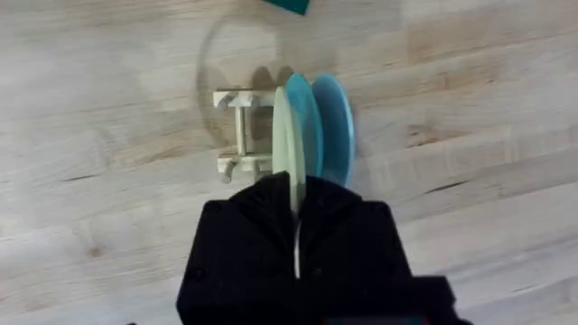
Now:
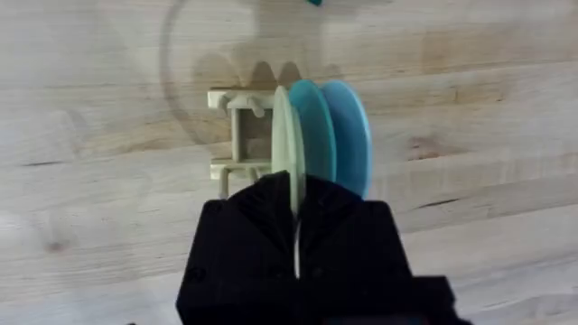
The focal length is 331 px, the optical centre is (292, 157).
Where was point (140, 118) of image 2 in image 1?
[159, 130]
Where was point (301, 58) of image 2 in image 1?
[294, 62]
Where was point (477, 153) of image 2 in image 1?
[476, 135]
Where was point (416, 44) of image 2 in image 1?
[400, 38]
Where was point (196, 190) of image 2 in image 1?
[211, 191]
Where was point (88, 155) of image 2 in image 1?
[117, 167]
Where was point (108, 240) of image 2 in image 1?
[139, 243]
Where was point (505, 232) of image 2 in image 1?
[520, 212]
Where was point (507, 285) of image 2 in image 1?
[532, 268]
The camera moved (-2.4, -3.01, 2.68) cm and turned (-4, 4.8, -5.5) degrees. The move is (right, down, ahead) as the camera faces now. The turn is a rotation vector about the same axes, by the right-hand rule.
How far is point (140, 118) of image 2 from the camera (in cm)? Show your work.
In image 1: (159, 130)
Lens distortion: small
Without the rotation = (159, 130) rotated by (4, -4.8, 5.5) degrees = (129, 90)
Shift in y = 90 − 118 = -28 px
Pixels from centre = 90 − 157 = -67 px
Depth = (focal length × move down − pixels from centre × move ahead) / shift = (331 × (-3.01) − (-67) × 2.68) / (-28) = (-996.31 − (-179.56)) / (-28) = -816.75 / (-28) = 29.2 cm
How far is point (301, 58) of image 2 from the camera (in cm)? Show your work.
In image 1: (294, 62)
Lens distortion: small
Without the rotation = (294, 62) rotated by (4, -4.8, 5.5) degrees = (276, 36)
Shift in x = 276 − 301 = -25 px
Pixels from centre = 276 − 292 = -16 px
Depth = (focal length × move right − pixels from centre × move ahead) / shift = (331 × (-2.4) − (-16) × 2.68) / (-25) = (-794.4 − (-42.88)) / (-25) = -751.52 / (-25) = 30.1 cm
